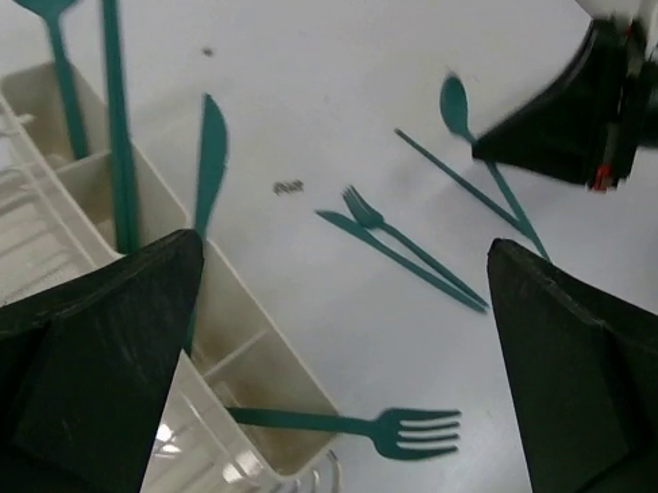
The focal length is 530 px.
Operator: If I put my fingers on the left side of the slim teal-green plastic utensil @ (124,184), from the camera's view, are they between the slim teal-green plastic utensil @ (124,184) and the fork @ (361,211)?
Robot: no
Operator: Which of the fork @ (361,211) or the slim teal-green plastic utensil @ (124,184) could a straight wire from the camera reach only using the longer length?
Robot: the fork
Operator: Moving straight at a fixed speed, which of the fork @ (361,211) or the slim teal-green plastic utensil @ (124,184) would take the camera fewer seconds to touch?
Robot: the slim teal-green plastic utensil
Operator: Suppose the slim teal-green plastic utensil @ (124,184) is moved to where the fork @ (361,211) now sits. Which way does it go in the image, left or right?
Robot: right
